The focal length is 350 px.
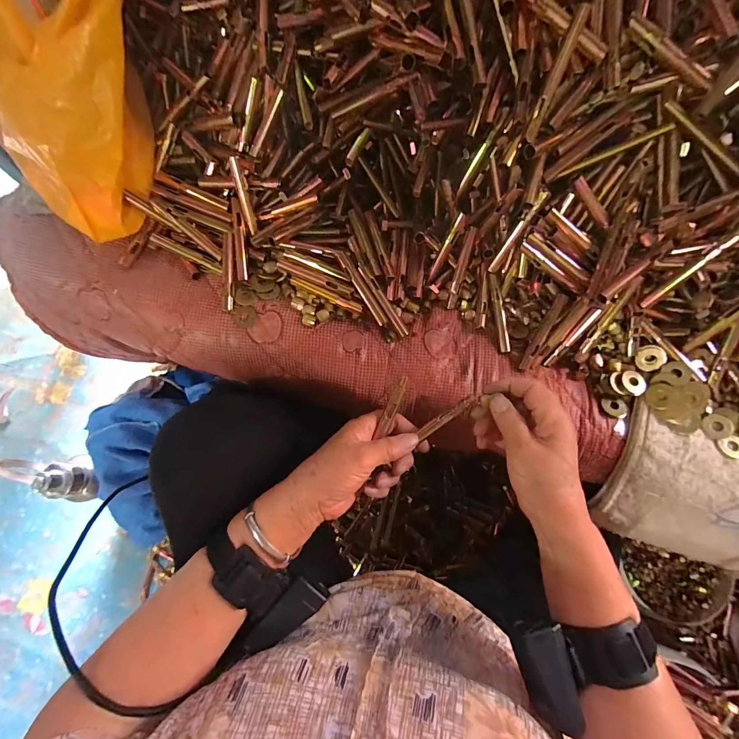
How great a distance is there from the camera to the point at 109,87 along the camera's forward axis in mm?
320

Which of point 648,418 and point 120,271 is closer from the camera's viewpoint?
point 648,418

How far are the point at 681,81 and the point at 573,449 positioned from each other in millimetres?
308

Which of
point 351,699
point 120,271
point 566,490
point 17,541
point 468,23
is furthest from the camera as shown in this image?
point 17,541

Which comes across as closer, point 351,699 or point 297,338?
point 351,699

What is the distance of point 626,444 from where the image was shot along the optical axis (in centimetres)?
35.2

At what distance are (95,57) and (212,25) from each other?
0.13 meters

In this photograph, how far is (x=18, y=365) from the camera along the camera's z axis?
864 mm

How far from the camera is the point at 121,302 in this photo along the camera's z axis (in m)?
0.39

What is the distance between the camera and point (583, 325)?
1.179 feet

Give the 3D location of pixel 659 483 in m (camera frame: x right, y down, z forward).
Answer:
(0.284, 0.113, 0.341)

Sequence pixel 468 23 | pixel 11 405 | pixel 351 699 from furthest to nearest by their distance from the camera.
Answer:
pixel 11 405 > pixel 468 23 > pixel 351 699

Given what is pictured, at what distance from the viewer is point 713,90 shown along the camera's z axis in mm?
289

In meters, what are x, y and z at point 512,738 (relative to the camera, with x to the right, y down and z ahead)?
(0.086, 0.223, 0.201)

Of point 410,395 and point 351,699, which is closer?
point 351,699

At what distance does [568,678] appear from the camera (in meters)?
0.23

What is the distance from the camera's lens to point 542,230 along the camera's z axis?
1.166 ft

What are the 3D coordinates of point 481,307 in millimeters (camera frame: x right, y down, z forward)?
(121, -66, 388)

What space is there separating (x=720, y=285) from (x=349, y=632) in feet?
1.51

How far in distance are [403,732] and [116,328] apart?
457 mm

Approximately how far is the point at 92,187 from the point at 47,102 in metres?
0.06

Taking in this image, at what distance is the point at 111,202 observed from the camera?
353 millimetres

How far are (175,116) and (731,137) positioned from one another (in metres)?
0.52
